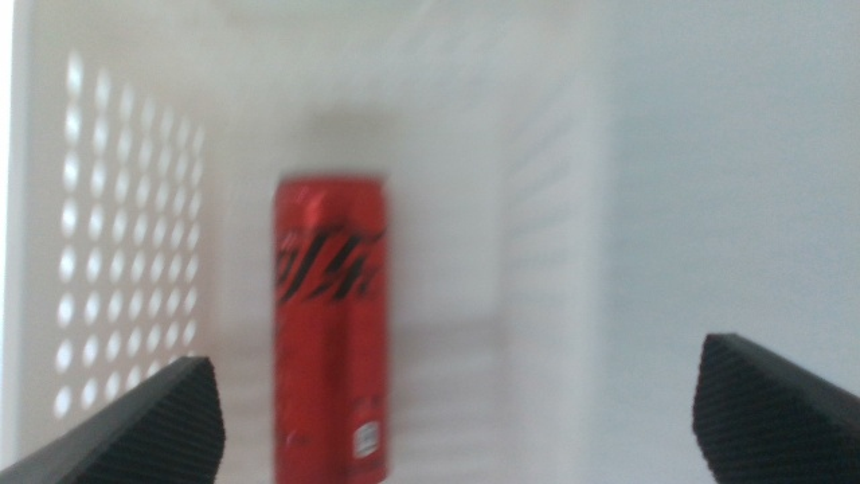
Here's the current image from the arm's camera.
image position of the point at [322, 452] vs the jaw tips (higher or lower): Lower
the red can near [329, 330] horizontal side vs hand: Left
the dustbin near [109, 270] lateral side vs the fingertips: Left
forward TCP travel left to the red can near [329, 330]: 129mm
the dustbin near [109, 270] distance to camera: 227mm
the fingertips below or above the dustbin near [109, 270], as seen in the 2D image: Below
